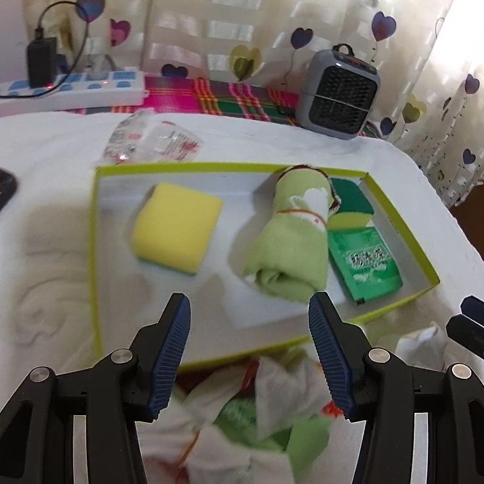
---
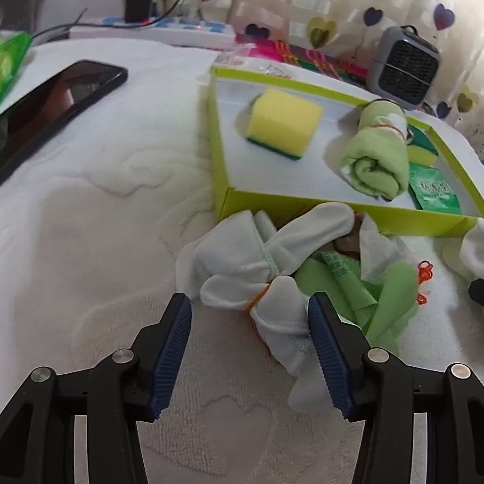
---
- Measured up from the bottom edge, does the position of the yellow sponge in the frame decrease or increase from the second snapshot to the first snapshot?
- Decrease
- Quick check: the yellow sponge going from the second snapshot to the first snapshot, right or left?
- Left
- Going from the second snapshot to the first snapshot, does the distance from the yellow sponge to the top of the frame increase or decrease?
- Increase
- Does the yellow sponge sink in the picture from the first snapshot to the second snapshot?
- No
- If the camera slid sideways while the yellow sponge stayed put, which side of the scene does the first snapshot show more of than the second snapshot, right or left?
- Right
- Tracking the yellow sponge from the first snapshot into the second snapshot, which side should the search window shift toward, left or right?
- Right
